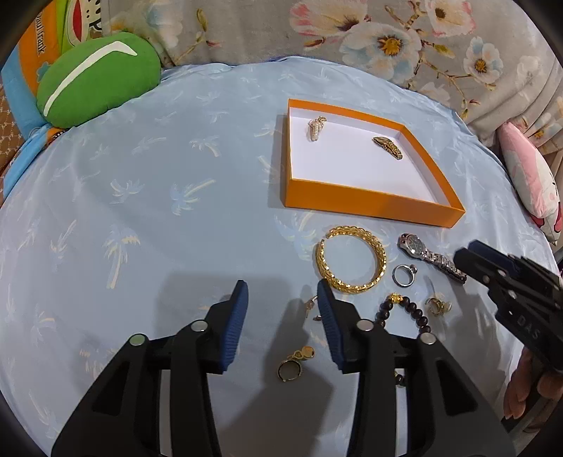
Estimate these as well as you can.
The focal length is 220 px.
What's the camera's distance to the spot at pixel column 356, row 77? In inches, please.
16.2

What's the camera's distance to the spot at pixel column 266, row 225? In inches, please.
6.9

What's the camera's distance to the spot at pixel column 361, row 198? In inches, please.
6.9

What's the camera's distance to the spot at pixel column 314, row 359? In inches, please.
4.6

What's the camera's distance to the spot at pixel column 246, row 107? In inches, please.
12.5

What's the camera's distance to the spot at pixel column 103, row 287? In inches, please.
4.7

